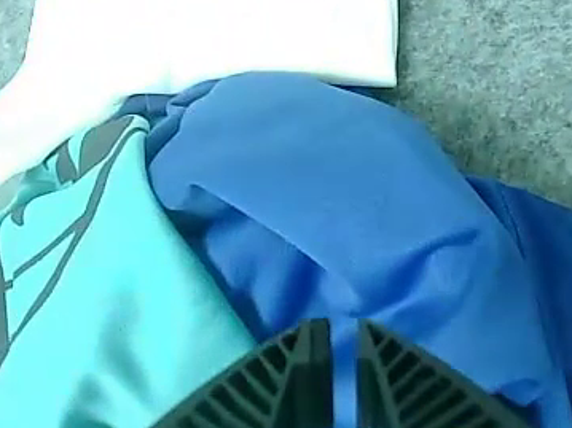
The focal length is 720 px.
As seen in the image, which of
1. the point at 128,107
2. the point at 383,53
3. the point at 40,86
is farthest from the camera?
the point at 40,86

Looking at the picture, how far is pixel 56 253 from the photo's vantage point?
0.217 m

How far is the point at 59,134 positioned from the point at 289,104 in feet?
0.345

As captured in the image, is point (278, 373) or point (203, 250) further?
point (203, 250)

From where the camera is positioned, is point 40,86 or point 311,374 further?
point 40,86

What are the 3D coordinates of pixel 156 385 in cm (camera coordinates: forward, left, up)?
(20.4, 3.5, -4.8)

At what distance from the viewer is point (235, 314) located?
8.02 inches

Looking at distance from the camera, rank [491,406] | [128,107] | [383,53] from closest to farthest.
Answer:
[491,406]
[383,53]
[128,107]

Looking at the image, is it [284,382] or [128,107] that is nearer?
[284,382]

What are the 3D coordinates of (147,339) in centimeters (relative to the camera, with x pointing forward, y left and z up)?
(20.3, 3.8, -3.5)

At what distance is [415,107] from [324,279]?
7.4cm

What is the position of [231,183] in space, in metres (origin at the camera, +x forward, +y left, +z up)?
(0.190, 0.014, 0.008)

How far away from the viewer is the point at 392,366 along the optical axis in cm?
11.2

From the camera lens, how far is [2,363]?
0.832 feet

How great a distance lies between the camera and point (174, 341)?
0.663 feet

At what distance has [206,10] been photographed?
0.266 metres

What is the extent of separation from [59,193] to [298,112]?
0.077 m

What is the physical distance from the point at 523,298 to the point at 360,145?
0.192ft

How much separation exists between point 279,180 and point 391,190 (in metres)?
0.030

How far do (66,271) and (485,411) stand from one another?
0.479ft

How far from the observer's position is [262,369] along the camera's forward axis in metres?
0.118

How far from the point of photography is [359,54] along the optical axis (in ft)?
0.792

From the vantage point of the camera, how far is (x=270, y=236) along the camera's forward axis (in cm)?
19.7
